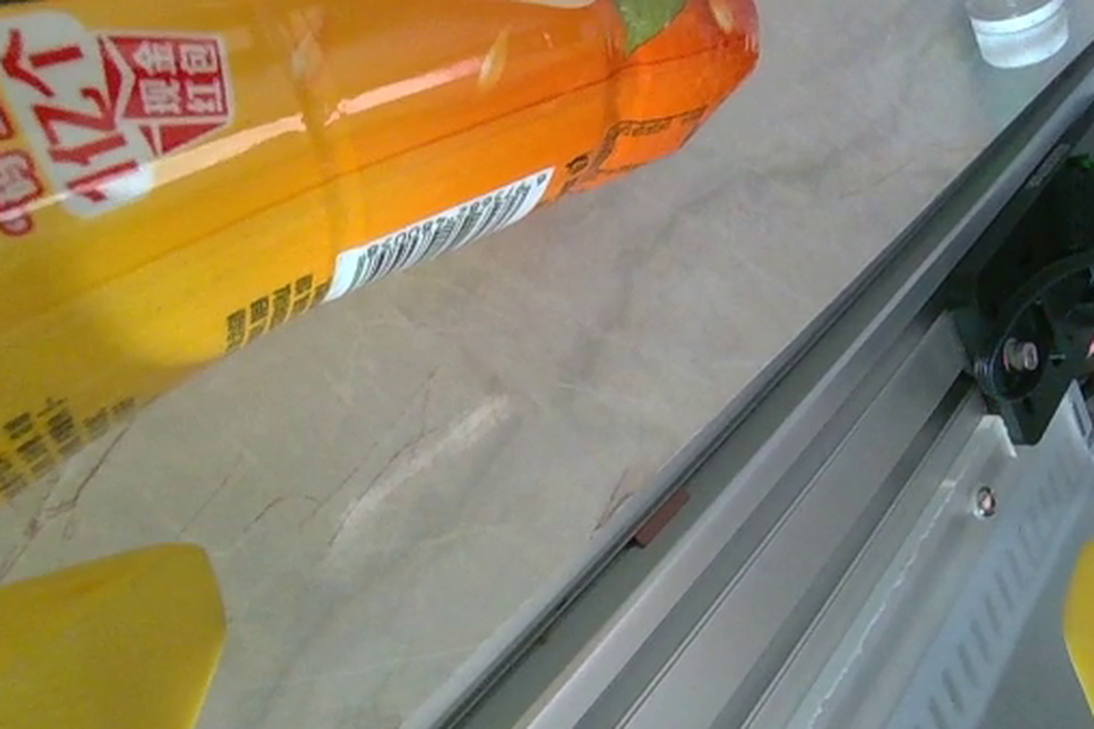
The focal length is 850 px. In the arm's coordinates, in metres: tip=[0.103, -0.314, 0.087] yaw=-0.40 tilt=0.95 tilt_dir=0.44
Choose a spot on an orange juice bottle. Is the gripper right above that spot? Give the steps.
Orange juice bottle: pixel (267, 74)
Where the gripper would land: (358, 537)
Gap right in the picture ≈ -0.042 m
Gap up in the picture ≈ 0.052 m
Picture right, in the arm's axes = (cos(yaw), sin(yaw)) = (cos(-0.40), sin(-0.40)) = (0.921, -0.389)
Picture up, in the arm's axes = (-sin(yaw), cos(yaw)) = (0.389, 0.921)
Move = gap right × picture right + gap up × picture up = -0.042 × (0.921, -0.389) + 0.052 × (0.389, 0.921) = (-0.018, 0.064) m
New position = tip + move = (0.103, -0.314) + (-0.018, 0.064) = (0.085, -0.250) m
Length of the move = √((-0.018)² + 0.064²) = 0.066 m
Lined up (within 0.02 m)? 0.066 ≥ 0.02, so no
